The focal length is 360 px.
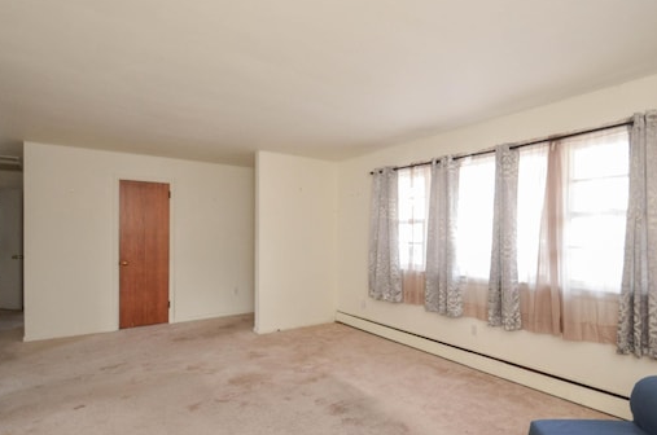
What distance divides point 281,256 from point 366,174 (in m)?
1.76

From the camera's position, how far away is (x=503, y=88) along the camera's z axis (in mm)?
2821

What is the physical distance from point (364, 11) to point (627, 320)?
9.15 feet

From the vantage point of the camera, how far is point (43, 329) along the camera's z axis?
15.8ft

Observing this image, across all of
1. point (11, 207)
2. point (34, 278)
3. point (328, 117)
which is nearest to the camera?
point (328, 117)

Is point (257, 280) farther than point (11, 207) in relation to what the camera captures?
No

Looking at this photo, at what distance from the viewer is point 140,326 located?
211 inches

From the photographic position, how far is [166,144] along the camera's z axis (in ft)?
15.9

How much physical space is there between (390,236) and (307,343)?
5.74 ft

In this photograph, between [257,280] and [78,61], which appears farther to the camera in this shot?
[257,280]

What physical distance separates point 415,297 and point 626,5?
132 inches

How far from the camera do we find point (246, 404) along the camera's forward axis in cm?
289

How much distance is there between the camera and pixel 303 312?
5.47 m

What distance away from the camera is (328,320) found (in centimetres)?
572

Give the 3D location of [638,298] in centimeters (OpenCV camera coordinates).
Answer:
(222, 58, 245)

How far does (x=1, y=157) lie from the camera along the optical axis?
568 cm

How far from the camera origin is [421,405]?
2822 mm

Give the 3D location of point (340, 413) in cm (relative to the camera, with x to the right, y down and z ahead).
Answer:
(9, 151, 272)

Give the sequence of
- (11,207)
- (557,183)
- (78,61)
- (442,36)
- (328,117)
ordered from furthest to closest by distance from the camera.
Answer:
1. (11,207)
2. (328,117)
3. (557,183)
4. (78,61)
5. (442,36)

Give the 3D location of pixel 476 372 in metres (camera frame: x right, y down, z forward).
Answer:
(1.50, 1.57, 3.52)

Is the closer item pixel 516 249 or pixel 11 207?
pixel 516 249

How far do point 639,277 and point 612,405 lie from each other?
102 cm

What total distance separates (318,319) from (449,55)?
4348 millimetres
